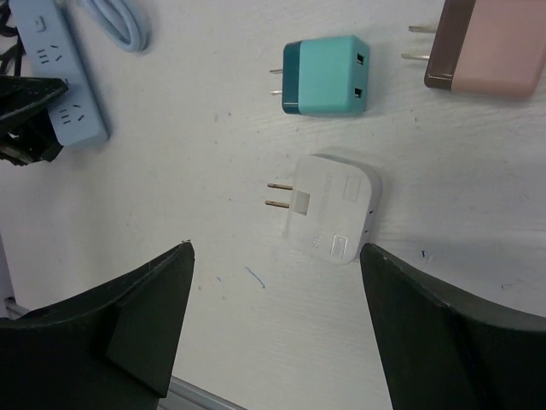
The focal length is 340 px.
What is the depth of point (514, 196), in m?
0.170
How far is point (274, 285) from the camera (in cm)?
27.1
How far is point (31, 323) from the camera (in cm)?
6.2
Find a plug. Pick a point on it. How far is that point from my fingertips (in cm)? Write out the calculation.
Where the fingertips would meet: at (276, 250), depth ≈ 14.9 cm
Plug: at (325, 70), depth ≈ 18.2 cm
Ahead = object depth − fingertip depth = 18.2 − 14.9 = 3.3 cm
Right of the fingertips ≈ 2.6 cm
Down from the fingertips ≈ -9.4 cm
Total distance = √(ahead² + right² + down²) = √(3.3² + 2.6² + (-9.4)²) = 10.3 cm
